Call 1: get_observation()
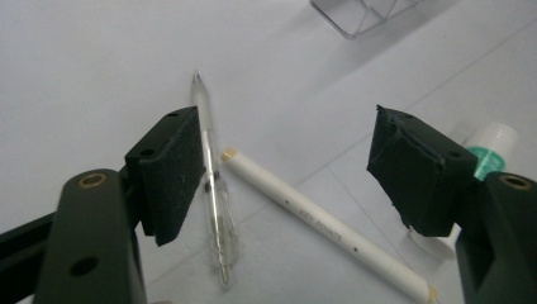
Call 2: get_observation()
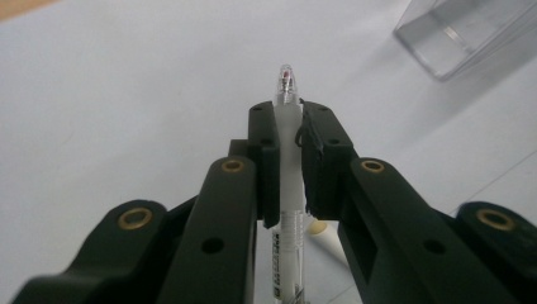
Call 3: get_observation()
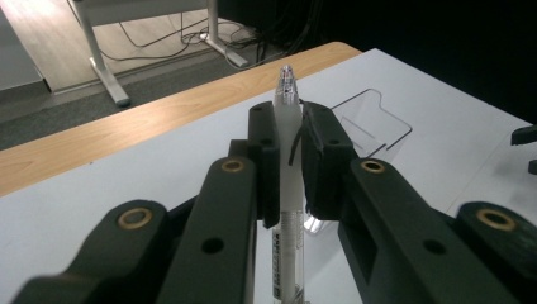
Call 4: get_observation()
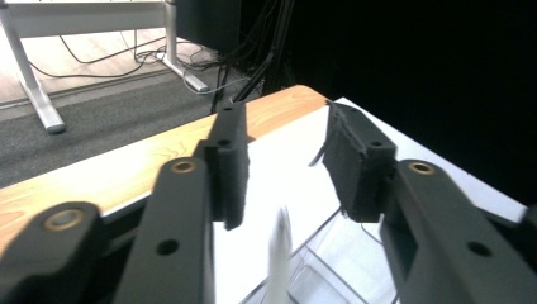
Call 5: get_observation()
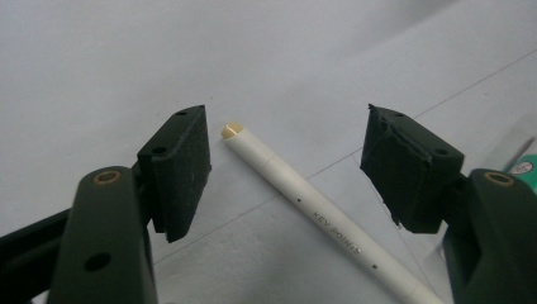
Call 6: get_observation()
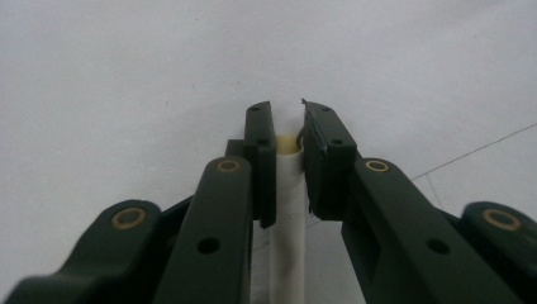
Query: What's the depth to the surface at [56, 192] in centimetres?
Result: 10.9 centimeters.
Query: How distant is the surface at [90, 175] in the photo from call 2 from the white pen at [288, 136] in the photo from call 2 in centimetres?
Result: 14.9 centimeters.
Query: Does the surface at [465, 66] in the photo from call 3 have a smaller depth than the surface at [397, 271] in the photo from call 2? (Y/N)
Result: N.
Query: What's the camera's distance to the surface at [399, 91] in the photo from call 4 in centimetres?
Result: 108.7 centimeters.
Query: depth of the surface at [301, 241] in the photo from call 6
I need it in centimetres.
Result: 9.5 centimeters.
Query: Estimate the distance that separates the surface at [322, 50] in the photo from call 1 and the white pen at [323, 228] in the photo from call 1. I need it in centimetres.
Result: 14.7 centimeters.
